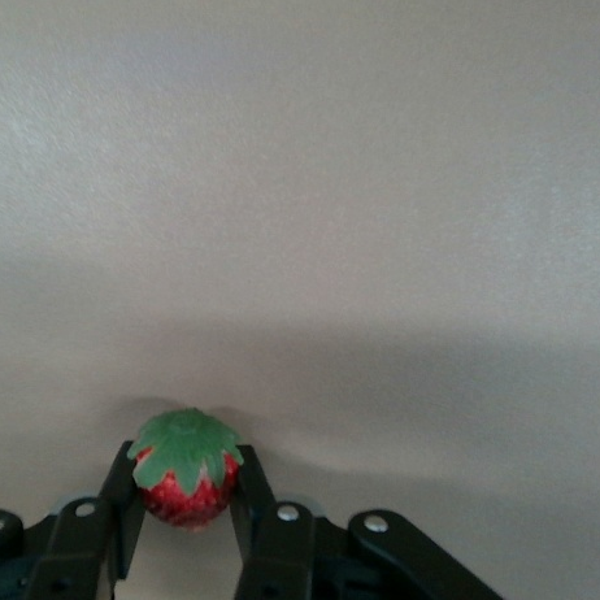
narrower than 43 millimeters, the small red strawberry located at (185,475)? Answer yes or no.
yes
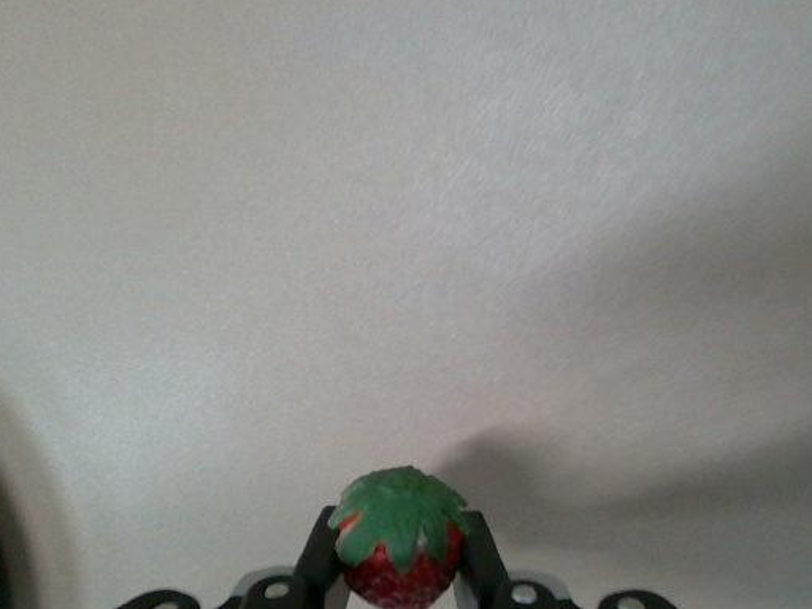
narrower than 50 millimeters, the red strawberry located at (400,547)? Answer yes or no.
yes
